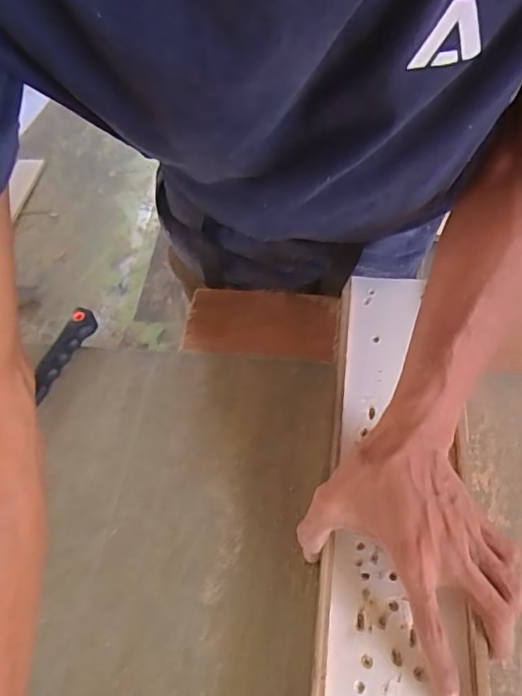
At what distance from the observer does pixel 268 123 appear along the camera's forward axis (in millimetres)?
320

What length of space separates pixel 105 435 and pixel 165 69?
34.3cm

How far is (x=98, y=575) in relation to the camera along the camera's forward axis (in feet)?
1.407

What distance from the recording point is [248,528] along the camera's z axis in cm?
43.5

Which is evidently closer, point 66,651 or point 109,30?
point 109,30

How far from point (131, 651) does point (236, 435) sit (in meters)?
0.187

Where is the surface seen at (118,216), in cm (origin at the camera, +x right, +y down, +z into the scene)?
(-51.9, -48.1, 196.2)

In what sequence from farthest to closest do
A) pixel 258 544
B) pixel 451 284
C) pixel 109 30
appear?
pixel 258 544
pixel 451 284
pixel 109 30

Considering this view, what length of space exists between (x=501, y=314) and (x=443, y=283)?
46mm

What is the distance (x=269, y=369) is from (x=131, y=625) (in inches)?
9.84

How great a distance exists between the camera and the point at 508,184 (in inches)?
14.67

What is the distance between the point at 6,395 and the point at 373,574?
0.280m

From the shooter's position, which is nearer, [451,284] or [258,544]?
[451,284]

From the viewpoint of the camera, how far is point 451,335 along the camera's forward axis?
37.3 centimetres

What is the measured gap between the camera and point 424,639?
1.093 feet

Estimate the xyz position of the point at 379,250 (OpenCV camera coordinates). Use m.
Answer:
(0.115, -0.095, 0.516)

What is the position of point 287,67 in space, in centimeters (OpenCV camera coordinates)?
(1.3, -13.5, 25.7)

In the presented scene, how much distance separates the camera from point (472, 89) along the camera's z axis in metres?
0.287

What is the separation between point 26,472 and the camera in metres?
0.319

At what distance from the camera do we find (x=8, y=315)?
0.296m

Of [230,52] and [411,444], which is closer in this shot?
[230,52]

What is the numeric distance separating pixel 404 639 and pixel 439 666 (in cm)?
3.5

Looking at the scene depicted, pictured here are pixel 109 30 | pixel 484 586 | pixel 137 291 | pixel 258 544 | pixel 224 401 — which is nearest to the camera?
pixel 109 30
